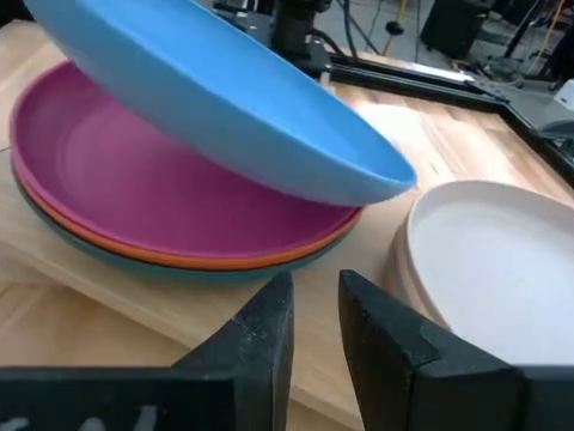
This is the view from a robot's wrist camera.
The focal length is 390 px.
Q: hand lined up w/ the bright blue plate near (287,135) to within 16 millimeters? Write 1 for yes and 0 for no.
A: 0
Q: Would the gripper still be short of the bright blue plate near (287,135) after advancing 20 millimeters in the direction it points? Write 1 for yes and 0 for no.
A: 1
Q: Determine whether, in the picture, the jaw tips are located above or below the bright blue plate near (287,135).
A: below
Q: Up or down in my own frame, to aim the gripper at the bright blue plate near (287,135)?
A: up
